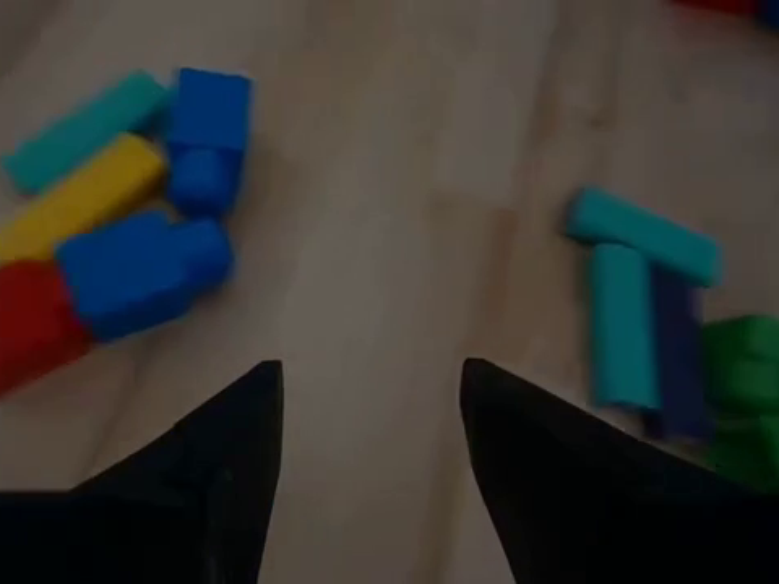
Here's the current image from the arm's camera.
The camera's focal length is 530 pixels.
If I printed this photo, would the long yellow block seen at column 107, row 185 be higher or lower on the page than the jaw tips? higher
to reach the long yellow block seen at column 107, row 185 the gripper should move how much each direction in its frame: left: 102 mm; up: 25 mm; forward: 121 mm
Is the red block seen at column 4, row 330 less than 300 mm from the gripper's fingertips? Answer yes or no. yes
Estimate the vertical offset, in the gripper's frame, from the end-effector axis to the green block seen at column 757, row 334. down: 36 mm
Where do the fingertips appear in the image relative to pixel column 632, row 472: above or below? above
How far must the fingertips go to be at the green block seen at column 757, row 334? approximately 207 mm
